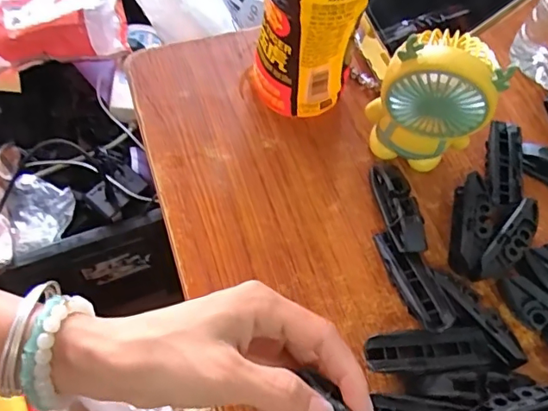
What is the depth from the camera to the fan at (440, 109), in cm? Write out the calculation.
Edge pixels: (476, 36), (411, 167)
True size parallel to the image plane ≈ 9.6 cm
Size in the image = √((476 - 411)² + (167 - 36)²) = 146 px
Focal length ≈ 520 px
Distance from the camera = focal length × true size / size in the image = 520 × 9.6 / 146 = 34.2 cm
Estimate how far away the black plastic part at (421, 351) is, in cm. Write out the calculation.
Edge pixels: (364, 357), (488, 343)
True size parallel to the image plane ≈ 7.3 cm
Size in the image = √((488 - 364)² + (357 - 343)²) = 125 px
Distance from the camera = focal length × true size / size in the image = 520 × 7.3 / 125 = 30.4 cm
